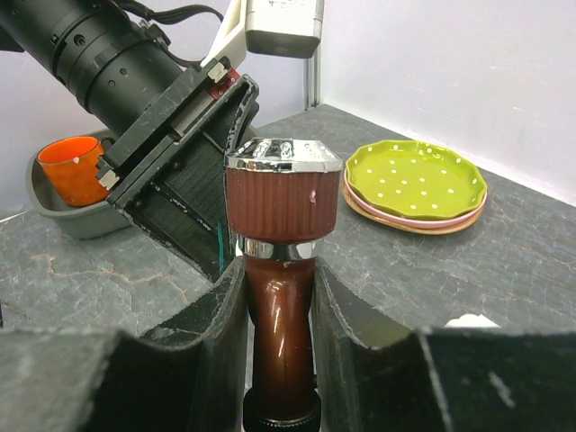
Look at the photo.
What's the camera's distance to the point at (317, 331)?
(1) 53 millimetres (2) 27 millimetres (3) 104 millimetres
3
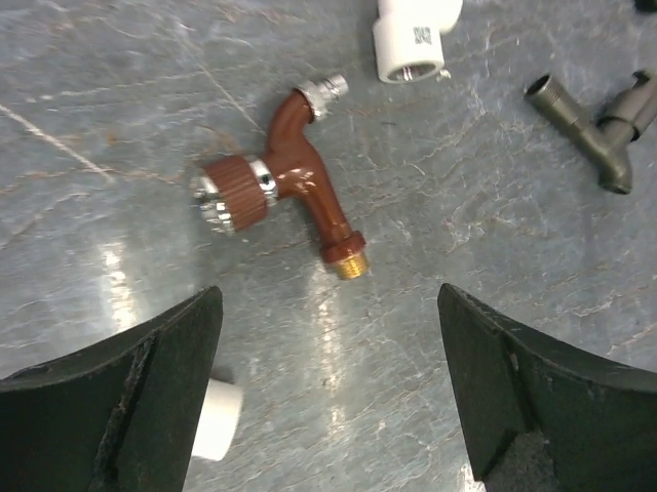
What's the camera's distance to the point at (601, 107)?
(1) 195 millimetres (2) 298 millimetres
2
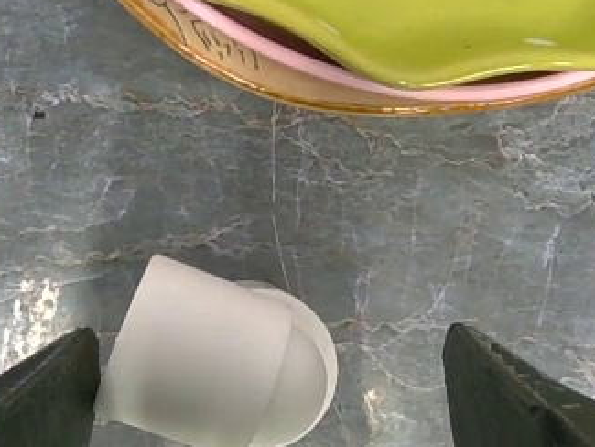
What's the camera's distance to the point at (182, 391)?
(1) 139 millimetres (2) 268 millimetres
1
